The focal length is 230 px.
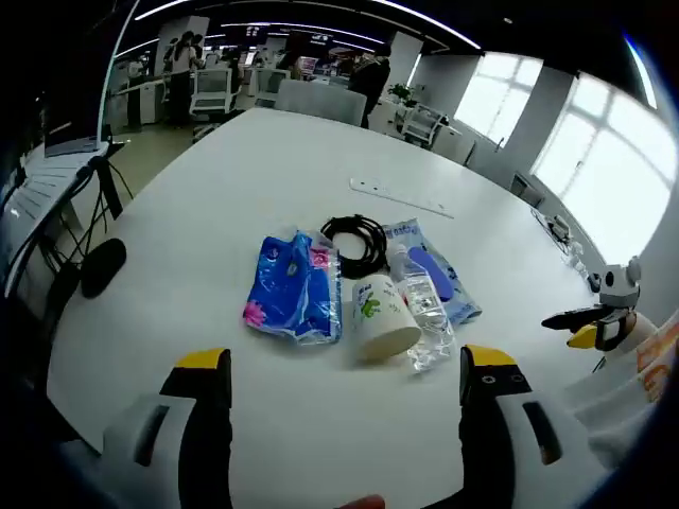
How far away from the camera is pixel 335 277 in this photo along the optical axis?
0.937 ft

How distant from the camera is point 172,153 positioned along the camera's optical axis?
1.845 meters

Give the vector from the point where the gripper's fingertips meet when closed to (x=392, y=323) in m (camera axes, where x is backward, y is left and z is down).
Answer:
(-0.077, -0.046, 0.017)

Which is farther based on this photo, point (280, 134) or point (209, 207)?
point (280, 134)

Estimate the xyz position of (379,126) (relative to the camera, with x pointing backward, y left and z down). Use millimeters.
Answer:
(-2842, -475, -1811)

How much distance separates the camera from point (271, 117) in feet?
2.414

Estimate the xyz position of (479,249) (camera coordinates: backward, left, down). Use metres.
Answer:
(-0.478, -0.323, -0.007)

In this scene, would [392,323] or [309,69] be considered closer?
[392,323]

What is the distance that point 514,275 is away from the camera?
46.0cm

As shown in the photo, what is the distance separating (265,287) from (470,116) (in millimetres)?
4514

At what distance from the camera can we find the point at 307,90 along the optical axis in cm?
85.1

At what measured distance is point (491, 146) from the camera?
104.50 inches

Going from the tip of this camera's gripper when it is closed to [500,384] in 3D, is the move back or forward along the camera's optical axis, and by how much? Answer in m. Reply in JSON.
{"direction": "back", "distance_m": 0.060}

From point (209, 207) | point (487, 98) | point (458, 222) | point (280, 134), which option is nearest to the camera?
point (209, 207)

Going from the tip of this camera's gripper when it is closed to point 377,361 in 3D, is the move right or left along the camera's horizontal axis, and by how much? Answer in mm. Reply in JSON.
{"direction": "right", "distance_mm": 38}

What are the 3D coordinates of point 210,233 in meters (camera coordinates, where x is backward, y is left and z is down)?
(-0.289, 0.202, -0.028)

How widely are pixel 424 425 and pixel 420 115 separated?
3.453 meters

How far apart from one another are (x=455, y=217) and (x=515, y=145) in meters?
2.936

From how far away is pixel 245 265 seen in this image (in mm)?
274

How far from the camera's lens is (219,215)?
31.9 centimetres

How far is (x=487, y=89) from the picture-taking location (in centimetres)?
256.2

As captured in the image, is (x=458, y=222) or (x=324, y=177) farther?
(x=458, y=222)

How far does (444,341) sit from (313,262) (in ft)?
0.632

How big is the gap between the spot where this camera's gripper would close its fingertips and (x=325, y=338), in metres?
0.107

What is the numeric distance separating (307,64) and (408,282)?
135.91 inches

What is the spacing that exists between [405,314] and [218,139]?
645mm

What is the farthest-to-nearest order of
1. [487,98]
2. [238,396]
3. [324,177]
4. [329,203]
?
1. [487,98]
2. [324,177]
3. [329,203]
4. [238,396]
